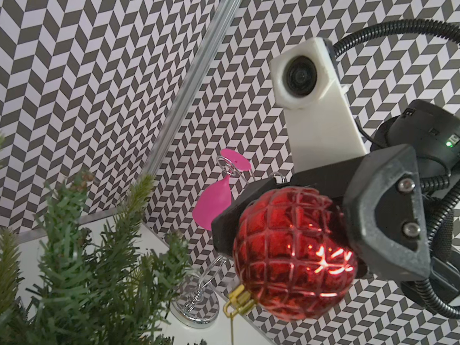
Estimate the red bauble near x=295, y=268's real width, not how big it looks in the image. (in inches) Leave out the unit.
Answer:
1.8
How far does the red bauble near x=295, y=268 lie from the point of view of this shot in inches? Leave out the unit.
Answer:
4.3
